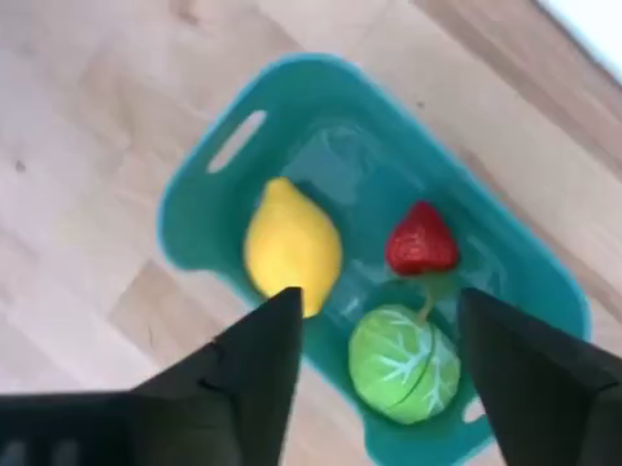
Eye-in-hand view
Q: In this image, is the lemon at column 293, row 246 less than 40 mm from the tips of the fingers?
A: No
